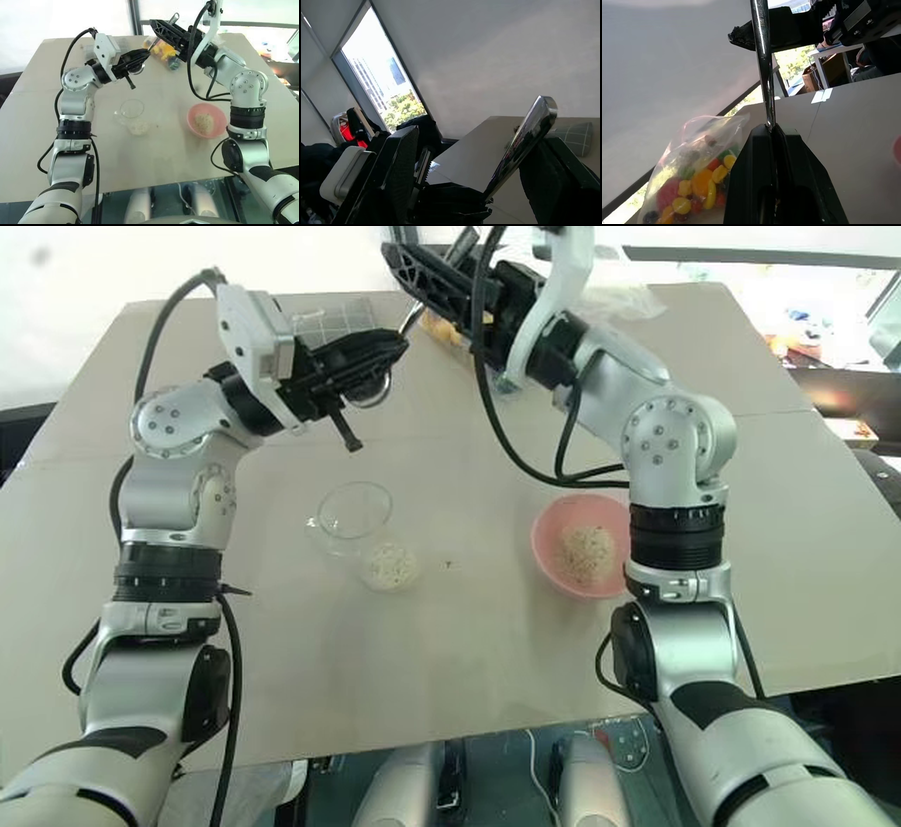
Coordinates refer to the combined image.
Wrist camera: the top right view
nearer the camera, the point at (615, 152) or the slim shiny silver metal spoon at pixel (761, 60) = slim shiny silver metal spoon at pixel (761, 60)
sensor-to-point at (677, 183) distance (centimeters) = 37.0
the point at (789, 166) distance to camera (centimeters) = 6.4
measured depth of the point at (688, 168) (centimeters) = 39.9
